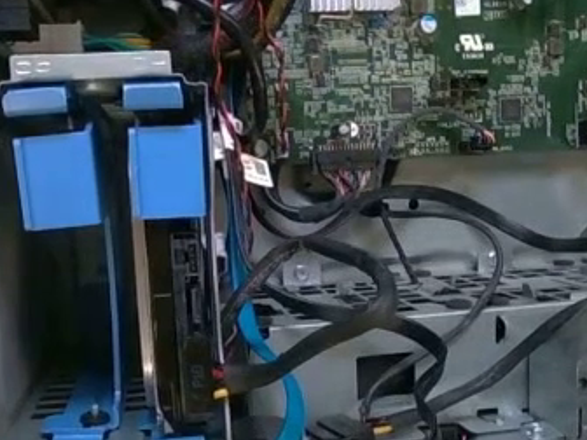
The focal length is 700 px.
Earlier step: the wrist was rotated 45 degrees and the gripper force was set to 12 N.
What depth does the camera see the spot at <409, 409> at?
Close to 10.7 inches.
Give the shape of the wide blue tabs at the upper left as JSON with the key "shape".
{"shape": "rectangular"}
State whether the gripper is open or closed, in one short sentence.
The gripper can't be seen in this photo, so I can't tell.
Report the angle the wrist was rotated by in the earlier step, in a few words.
45 degrees
Please report the distance between the lens and the spot at <262, 44>.
Around 11.2 inches.
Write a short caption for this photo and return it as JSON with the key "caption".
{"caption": "Inside of an open computer case with cables, drive bays and a circuit board"}
